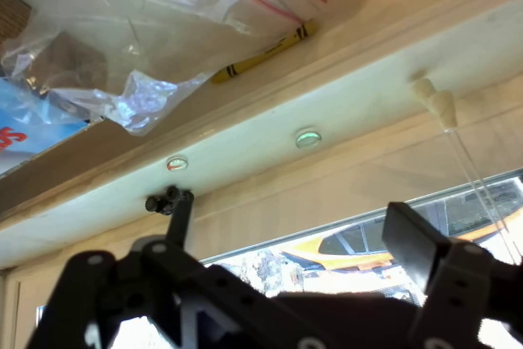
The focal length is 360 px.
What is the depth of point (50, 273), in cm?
41.1
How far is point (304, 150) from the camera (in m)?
0.280
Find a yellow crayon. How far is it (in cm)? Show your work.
Pixel: (264, 54)
Endpoints: (212, 83), (316, 24)
Span in pixels = sqrt((316 - 212)**2 + (83 - 24)**2) = 120 px
Real span ~ 9.0 cm
Depth = focal length * real span / span in pixels = 360 * 9.0 / 120 = 27.0 cm
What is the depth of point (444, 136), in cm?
24.8
